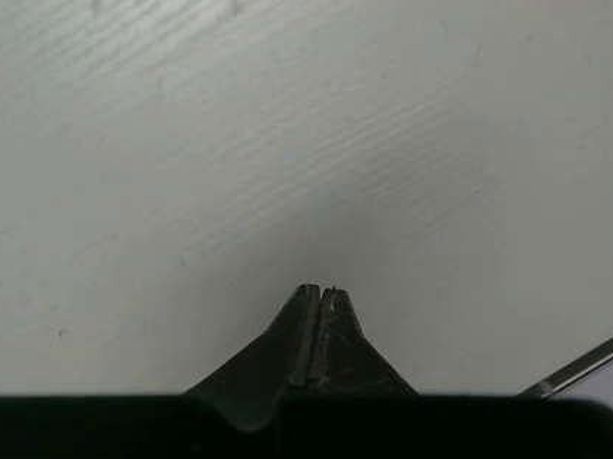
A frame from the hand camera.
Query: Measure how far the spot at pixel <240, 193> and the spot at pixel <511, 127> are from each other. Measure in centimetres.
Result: 11.1 centimetres
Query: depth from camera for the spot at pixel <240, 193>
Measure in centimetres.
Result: 22.4 centimetres
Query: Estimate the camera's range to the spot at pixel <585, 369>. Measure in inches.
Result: 10.1 inches
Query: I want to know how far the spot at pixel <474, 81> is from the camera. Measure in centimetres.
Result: 22.0 centimetres
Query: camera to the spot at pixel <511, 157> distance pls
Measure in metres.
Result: 0.229 metres
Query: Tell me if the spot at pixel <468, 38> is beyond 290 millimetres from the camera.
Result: no
